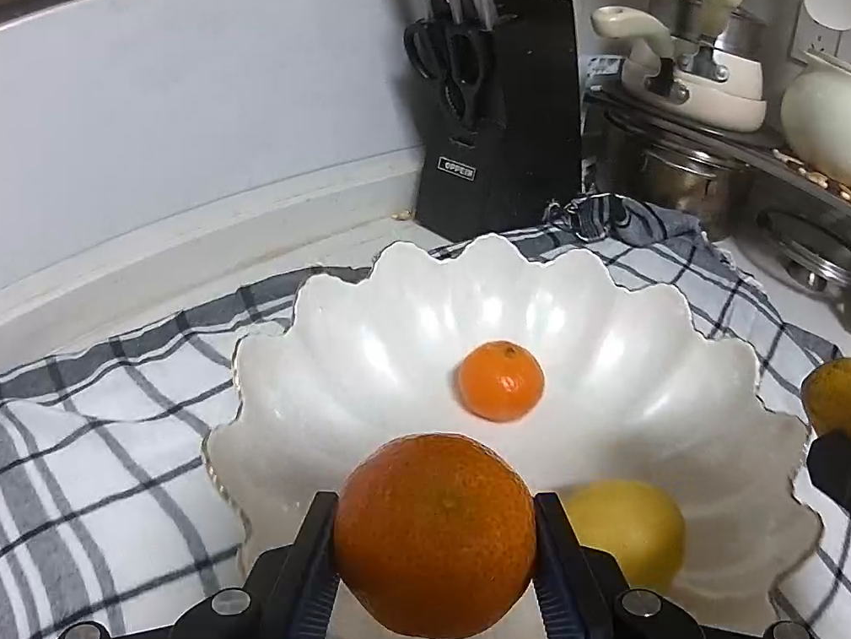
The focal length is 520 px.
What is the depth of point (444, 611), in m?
0.092
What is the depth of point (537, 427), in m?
0.297
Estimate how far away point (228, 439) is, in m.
0.206
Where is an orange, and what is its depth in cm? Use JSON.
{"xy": [433, 525], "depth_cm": 9.4}
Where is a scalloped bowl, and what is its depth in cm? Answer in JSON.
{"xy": [644, 399], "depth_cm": 30.3}
